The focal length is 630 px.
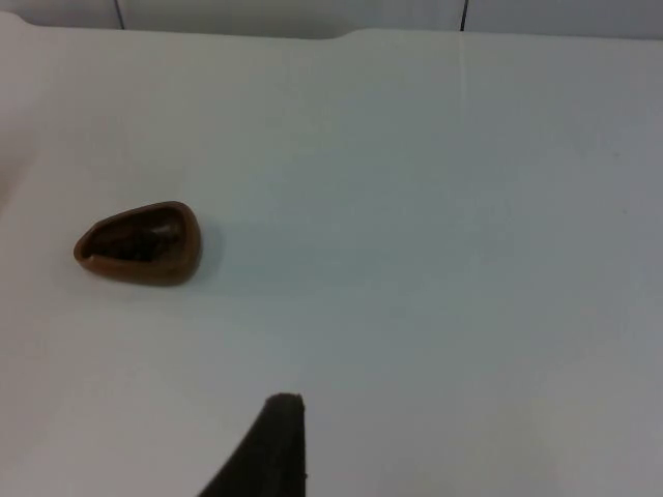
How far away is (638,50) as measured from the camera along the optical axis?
69.9 centimetres

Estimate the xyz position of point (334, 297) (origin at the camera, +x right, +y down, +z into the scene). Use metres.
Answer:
(0.003, 0.024, 0.479)

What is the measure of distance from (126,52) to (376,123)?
294 mm

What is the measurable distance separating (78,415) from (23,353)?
70 millimetres

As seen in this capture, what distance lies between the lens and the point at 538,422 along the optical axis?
0.412 meters

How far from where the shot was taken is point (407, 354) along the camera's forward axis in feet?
1.463

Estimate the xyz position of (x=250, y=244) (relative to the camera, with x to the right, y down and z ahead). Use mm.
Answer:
(-65, -18, 514)

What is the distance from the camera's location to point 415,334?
1.499 feet

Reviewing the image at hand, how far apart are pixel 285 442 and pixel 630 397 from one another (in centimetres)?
39.1

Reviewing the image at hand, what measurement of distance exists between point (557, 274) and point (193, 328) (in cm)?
28.1

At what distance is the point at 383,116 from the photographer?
62.3cm

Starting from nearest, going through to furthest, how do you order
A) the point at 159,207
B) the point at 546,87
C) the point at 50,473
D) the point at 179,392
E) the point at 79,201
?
the point at 50,473
the point at 179,392
the point at 159,207
the point at 79,201
the point at 546,87

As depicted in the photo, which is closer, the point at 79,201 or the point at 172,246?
the point at 172,246

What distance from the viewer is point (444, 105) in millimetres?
635

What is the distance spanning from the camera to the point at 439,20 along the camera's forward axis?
0.713 meters

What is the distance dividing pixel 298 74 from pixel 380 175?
177mm

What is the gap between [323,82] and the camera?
66.0 centimetres

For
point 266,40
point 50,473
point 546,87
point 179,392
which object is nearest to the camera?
point 50,473

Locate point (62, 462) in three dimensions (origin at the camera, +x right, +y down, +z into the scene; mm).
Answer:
(-167, 122, 397)

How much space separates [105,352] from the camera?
449 mm

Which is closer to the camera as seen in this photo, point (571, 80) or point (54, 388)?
point (54, 388)

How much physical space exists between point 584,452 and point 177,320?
29.0 centimetres

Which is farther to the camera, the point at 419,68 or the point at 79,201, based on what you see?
the point at 419,68
